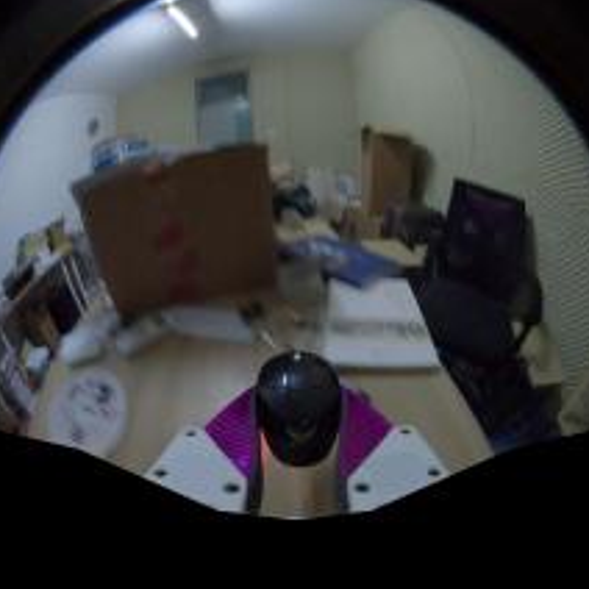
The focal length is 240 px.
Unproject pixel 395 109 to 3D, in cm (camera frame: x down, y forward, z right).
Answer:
(-194.2, 179.6, 105.6)

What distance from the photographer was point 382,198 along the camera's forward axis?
6.139 feet

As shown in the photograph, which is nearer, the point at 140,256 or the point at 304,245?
the point at 140,256

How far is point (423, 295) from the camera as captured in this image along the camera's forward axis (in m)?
0.961

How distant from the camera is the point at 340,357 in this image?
1.085ft

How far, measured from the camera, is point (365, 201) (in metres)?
2.045

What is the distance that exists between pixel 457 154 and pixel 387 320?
65.56 inches

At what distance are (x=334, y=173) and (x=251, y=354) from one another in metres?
3.511

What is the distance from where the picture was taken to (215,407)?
0.287m

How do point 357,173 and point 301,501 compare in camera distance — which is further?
point 357,173

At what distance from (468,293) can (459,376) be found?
41.9 cm

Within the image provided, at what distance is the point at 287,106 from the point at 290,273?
11.703 feet

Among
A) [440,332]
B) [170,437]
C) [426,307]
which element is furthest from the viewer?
[426,307]

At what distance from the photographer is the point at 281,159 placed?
3.193m

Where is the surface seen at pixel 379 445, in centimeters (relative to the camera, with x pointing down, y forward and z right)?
(6.6, 8.7, 3.7)

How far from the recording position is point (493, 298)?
2.862 ft

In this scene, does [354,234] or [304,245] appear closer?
[304,245]

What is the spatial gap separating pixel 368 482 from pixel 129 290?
0.567 meters

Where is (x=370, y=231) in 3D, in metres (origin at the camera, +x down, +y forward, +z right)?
(-0.561, 2.052, 0.681)

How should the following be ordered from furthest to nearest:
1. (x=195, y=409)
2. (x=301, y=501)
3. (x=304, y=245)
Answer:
(x=304, y=245) > (x=195, y=409) > (x=301, y=501)

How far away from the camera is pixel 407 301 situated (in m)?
0.438

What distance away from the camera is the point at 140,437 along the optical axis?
0.232 metres

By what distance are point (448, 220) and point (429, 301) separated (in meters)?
0.471
